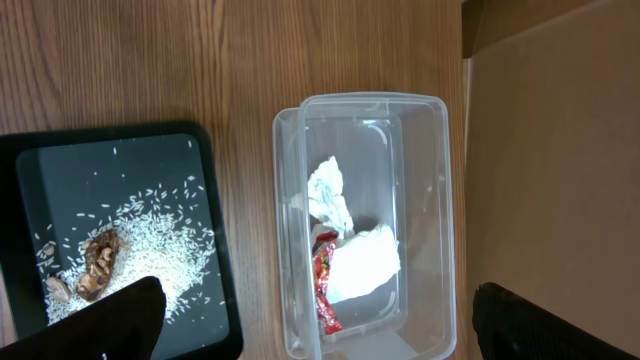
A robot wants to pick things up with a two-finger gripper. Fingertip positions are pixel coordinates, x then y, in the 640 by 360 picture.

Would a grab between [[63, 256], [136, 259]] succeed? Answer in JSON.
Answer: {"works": true}

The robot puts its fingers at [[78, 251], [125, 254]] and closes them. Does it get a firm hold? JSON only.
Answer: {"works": true}

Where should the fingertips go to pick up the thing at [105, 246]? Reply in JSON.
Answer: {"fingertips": [[69, 244], [130, 283]]}

